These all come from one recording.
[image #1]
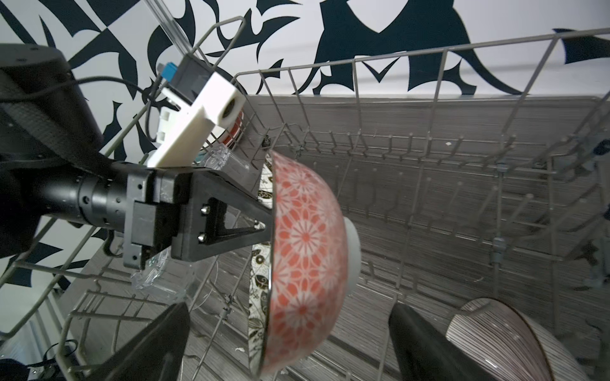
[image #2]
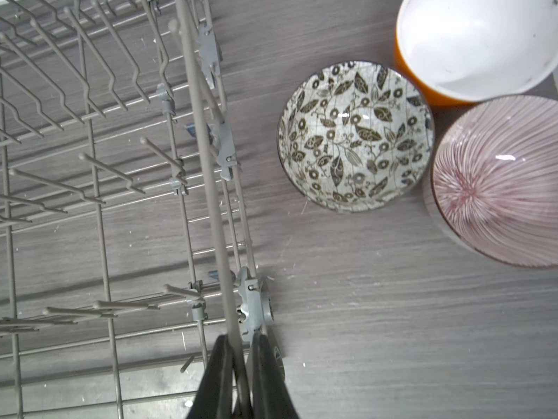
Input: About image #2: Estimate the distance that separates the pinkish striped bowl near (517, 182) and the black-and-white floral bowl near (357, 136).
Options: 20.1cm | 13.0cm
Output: 13.0cm
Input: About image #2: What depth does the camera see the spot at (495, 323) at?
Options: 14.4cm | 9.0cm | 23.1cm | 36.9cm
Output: 23.1cm
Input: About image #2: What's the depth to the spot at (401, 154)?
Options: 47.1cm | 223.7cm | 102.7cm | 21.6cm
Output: 21.6cm
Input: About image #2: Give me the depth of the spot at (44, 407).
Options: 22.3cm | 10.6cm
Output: 22.3cm
